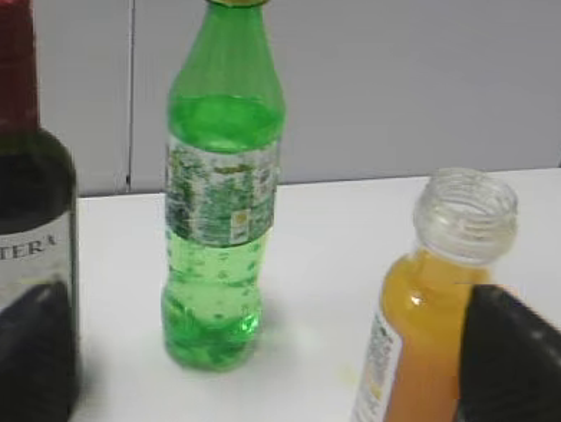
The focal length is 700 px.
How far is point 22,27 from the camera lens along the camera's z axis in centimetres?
29.2

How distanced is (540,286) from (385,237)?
12.0 cm

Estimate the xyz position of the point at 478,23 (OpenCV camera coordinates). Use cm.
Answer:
(16.8, -15.9, 59.5)

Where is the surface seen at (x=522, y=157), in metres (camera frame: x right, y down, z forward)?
(0.233, -0.053, 0.689)

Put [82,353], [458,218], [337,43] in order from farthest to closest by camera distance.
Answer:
[337,43], [82,353], [458,218]

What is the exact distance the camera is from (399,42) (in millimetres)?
587

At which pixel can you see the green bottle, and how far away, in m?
(224, 171), 0.359 m

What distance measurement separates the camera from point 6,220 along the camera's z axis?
1.063 ft

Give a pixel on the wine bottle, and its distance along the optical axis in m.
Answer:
(9, 185), 0.320 m

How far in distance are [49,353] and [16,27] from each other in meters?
0.22

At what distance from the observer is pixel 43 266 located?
34.9 cm

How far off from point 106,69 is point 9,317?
46.5 cm

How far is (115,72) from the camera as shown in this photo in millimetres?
543

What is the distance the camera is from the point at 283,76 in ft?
1.90

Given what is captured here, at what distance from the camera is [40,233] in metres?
0.34

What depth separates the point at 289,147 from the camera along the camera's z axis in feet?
2.04

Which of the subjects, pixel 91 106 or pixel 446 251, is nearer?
pixel 446 251

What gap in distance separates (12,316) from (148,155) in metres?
0.50

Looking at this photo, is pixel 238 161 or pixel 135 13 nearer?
pixel 238 161
